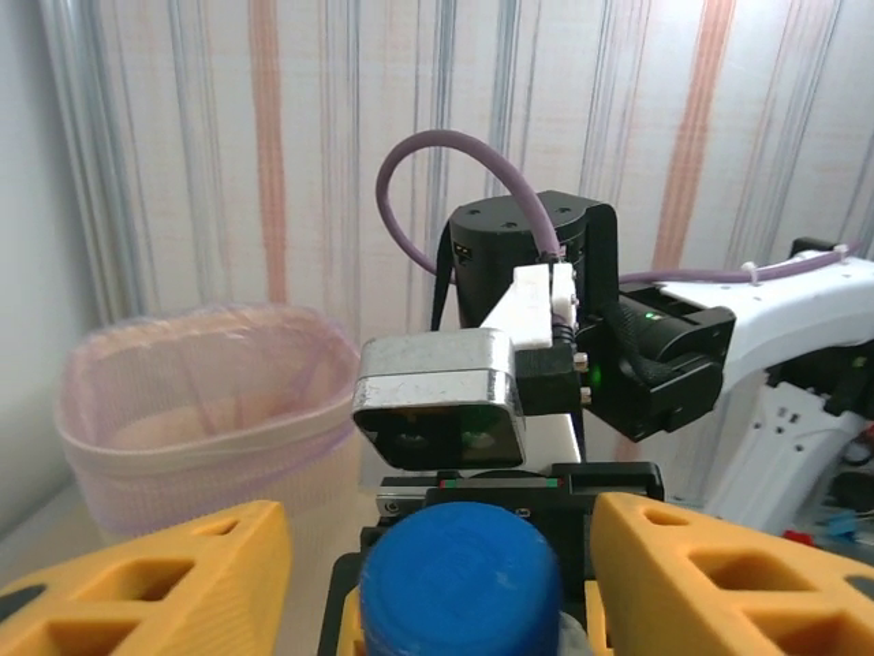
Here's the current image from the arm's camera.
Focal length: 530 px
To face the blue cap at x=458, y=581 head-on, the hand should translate 4 millimeters to the right and 4 millimeters down.
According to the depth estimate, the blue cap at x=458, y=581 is 87 millimeters from the camera.
